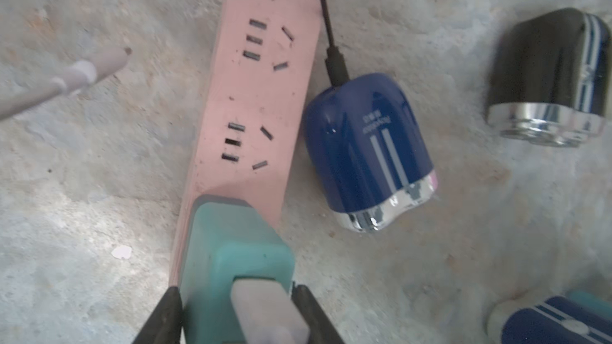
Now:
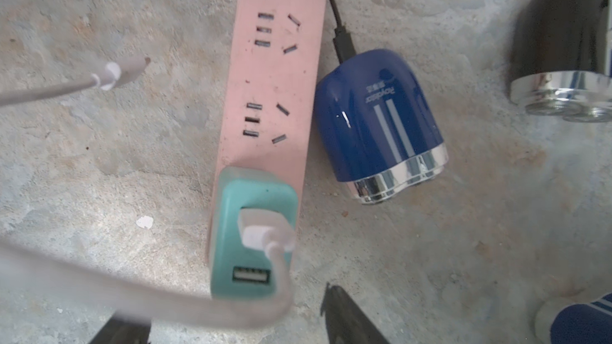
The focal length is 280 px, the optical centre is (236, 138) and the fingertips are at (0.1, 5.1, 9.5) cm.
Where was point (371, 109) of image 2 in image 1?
[367, 140]
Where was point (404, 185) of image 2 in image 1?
[394, 213]
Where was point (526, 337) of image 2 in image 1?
[478, 335]
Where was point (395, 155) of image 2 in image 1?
[390, 186]
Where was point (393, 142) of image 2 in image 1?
[389, 173]
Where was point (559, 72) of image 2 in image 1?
[537, 103]
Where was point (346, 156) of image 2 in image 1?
[339, 185]
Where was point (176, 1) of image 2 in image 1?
out of view
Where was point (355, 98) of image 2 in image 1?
[351, 127]
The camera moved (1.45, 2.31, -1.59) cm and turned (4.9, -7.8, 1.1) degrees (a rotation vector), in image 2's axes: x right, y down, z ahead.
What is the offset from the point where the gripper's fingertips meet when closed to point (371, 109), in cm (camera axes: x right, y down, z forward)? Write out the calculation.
Match in image 1: (367, 140)
Lens distortion: small
With the camera's turn undone = (367, 140) rotated by (-4.9, 7.8, -1.1) degrees = (418, 162)
Shift in y = 162 − 109 = 53 px
Pixels from centre = 162 − 138 = 24 px
Depth = (focal length × move down − pixels from centre × move ahead) / shift = (280 × 2.31 − 24 × (-1.59)) / 53 = (646.8 − (-38.16)) / 53 = 684.96 / 53 = 12.9 cm
Right of the camera = (x − centre x) × depth / focal length = (371 − 236) × 12.9 / 280 = 6.2 cm
Down from the camera = (y − centre y) × depth / focal length = (109 − 138) × 12.9 / 280 = -1.3 cm
From the fingertips = (right, down, depth) − fingertips = (6.2, -1.3, 12.9) − (0.1, 5.1, 9.5) = (6.1, -6.4, 3.4) cm
If I closed now, would that point be between the fingertips? no
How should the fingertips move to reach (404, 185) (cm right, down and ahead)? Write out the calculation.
Match in image 1: (394, 213)
Lens distortion: small
With the camera's turn undone = (394, 213) rotated by (-4.9, 7.8, -1.1) degrees = (456, 244)
Shift in y = 244 − 185 = 59 px
Pixels from centre = 244 − 138 = 106 px
Depth = (focal length × move down − pixels from centre × move ahead) / shift = (280 × 2.31 − 106 × (-1.59)) / 59 = (646.8 − (-168.54)) / 59 = 815.34 / 59 = 13.8 cm
Right of the camera ≈ 8.3 cm
Down from the camera ≈ 2.1 cm
From the fingertips = (right, down, depth) − fingertips = (8.3, 2.1, 13.8) − (0.1, 5.1, 9.5) = (8.2, -3.0, 4.3) cm
If I closed now, would that point be between the fingertips? no
